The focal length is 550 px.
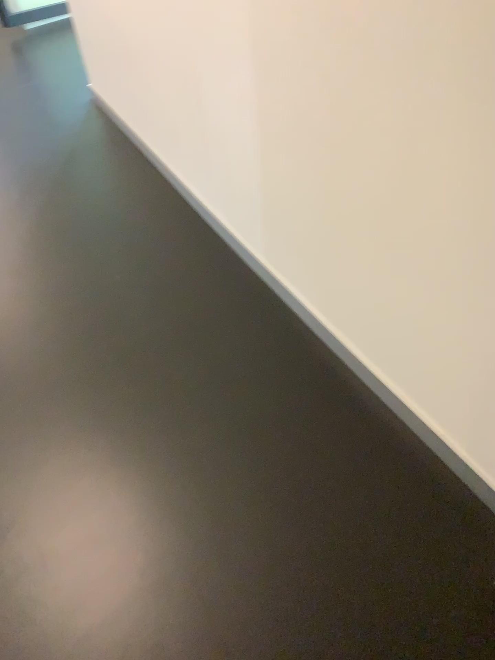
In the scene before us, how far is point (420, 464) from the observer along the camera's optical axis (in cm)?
148

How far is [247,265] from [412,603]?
1335mm

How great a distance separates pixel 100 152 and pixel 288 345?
1.85m

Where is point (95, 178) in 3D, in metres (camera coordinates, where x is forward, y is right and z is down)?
(2.83, -0.79, -0.78)

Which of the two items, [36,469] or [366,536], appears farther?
[36,469]

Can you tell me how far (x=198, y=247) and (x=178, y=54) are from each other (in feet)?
2.40

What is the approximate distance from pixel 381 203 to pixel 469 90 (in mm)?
370

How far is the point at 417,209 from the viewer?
1.16m

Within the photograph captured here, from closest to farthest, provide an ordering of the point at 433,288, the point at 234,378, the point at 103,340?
the point at 433,288
the point at 234,378
the point at 103,340

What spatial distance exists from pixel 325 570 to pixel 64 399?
970mm

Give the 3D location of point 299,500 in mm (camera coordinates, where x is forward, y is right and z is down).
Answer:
(1439, 133, 453)

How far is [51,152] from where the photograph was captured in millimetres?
3096

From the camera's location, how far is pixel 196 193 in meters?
2.49

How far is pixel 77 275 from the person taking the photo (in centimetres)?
224

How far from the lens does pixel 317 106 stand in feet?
4.42

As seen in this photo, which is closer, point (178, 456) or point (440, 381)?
point (440, 381)

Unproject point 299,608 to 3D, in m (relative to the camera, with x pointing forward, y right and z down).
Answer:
(1.25, 0.12, 0.64)

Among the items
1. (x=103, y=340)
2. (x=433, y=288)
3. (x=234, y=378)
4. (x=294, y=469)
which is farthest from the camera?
(x=103, y=340)

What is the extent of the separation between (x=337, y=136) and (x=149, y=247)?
3.97 ft

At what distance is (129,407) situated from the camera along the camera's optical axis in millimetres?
1723

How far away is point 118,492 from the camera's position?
1507 mm

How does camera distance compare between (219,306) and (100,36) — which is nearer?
(219,306)

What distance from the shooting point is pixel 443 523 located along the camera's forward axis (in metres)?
1.35
